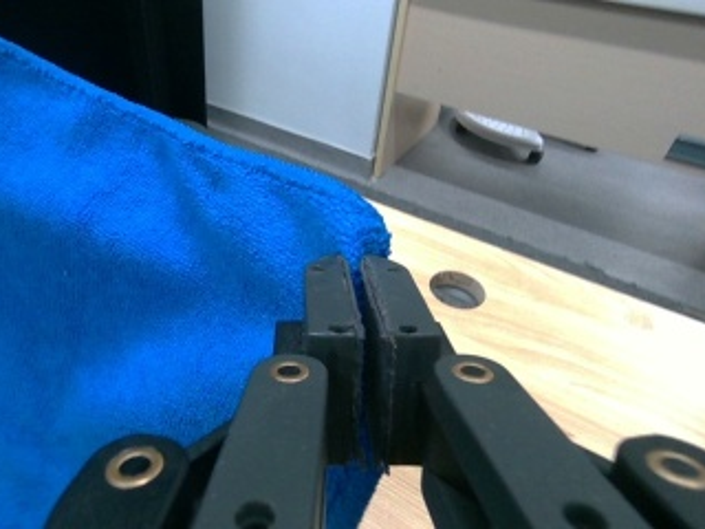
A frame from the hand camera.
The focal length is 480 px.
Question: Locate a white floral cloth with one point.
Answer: Not in the image.

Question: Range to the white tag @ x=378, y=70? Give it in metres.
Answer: Not found.

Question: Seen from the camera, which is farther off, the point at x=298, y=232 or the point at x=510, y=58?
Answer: The point at x=510, y=58.

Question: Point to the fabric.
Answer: x=64, y=274

